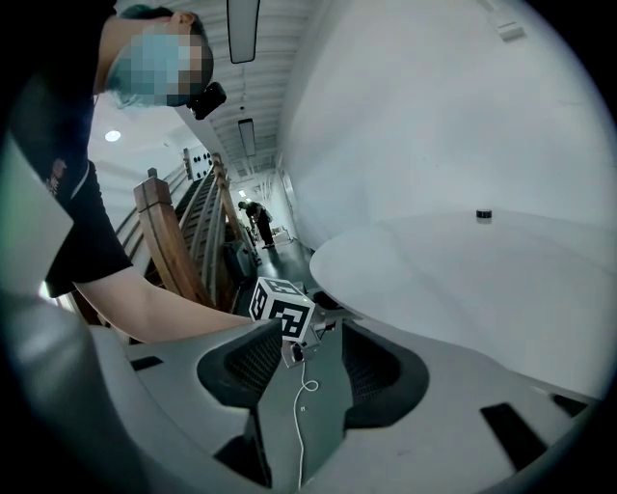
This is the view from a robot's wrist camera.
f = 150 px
Is the spot at 336,374 nearer to the point the photo was taken from than the spot at 341,143?
A) No B) Yes
B) Yes
camera to the spot at 408,229 distance pls
A) 39cm B) 58cm
A) 39cm
Need depth of the spot at 325,364 from the camera.
A) 77cm B) 23cm C) 42cm D) 12cm
A) 77cm
Can you tell how far the spot at 249,194 is from the camera?
A) 795cm B) 456cm C) 1386cm D) 2416cm
B) 456cm
Which one is less deep in the scene, the spot at 280,271 or the spot at 297,311?
A) the spot at 297,311 B) the spot at 280,271
A) the spot at 297,311
